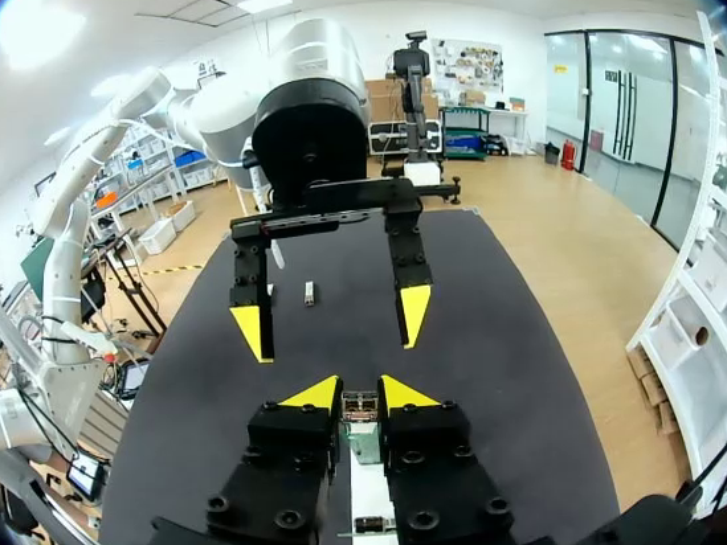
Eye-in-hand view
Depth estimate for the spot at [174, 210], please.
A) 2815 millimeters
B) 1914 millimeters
A
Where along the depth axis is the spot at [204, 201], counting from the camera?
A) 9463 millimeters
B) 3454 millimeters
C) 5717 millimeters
B
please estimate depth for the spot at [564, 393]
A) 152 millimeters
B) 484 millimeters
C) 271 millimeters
C
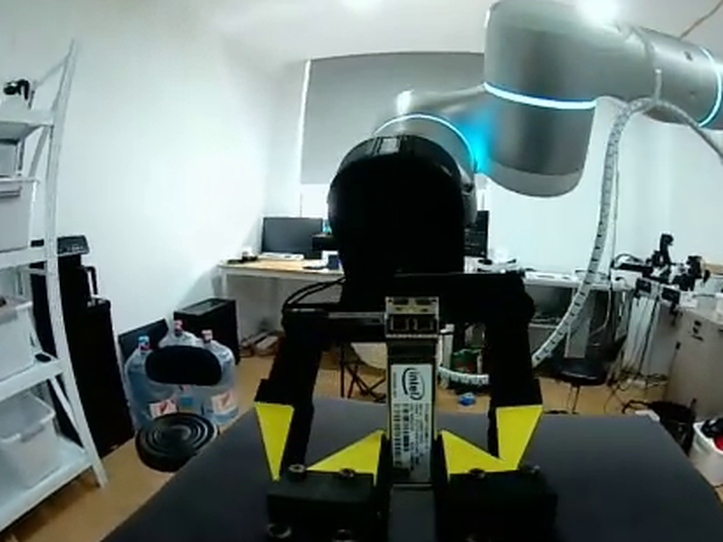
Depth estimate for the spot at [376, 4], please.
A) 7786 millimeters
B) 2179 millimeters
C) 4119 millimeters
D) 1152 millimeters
B
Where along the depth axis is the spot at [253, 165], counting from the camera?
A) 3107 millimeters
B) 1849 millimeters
A
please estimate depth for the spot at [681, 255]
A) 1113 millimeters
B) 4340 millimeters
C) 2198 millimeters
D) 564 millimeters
C
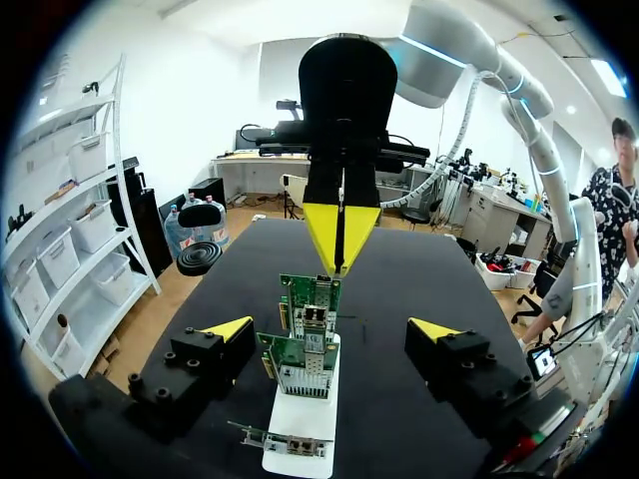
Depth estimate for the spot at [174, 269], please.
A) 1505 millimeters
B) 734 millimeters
A
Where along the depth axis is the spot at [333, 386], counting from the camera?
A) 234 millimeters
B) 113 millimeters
A
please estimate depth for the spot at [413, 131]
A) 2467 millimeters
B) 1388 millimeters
A
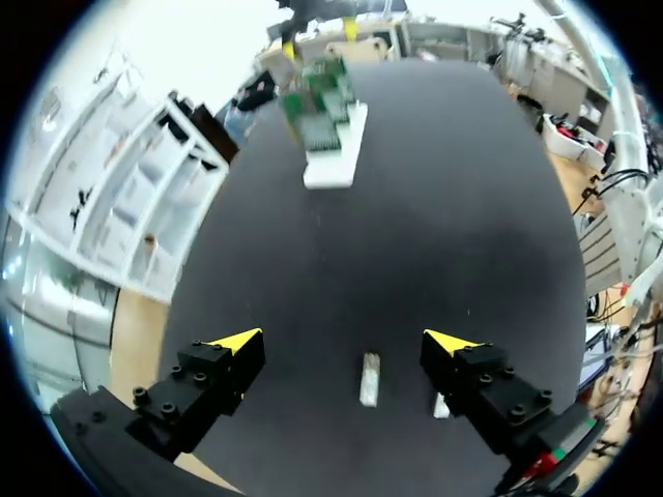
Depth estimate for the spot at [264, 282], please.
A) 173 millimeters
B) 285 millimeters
B
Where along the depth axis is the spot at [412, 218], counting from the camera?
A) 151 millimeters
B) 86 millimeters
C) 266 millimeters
C
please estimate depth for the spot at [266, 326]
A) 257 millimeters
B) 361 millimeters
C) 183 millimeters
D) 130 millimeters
A
